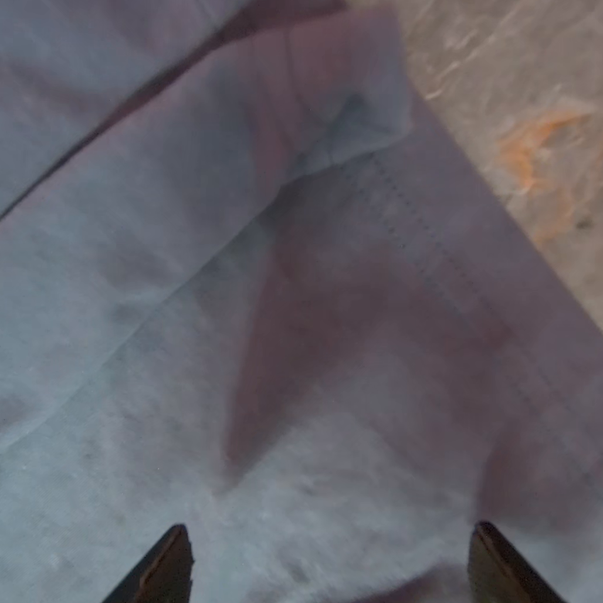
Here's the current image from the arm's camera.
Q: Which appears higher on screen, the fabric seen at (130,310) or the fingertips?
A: the fabric seen at (130,310)
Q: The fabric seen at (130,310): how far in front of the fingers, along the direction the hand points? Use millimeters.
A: roughly 34 millimeters
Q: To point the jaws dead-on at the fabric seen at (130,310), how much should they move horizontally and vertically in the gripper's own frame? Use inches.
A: 2.1 inches left; 1.8 inches up
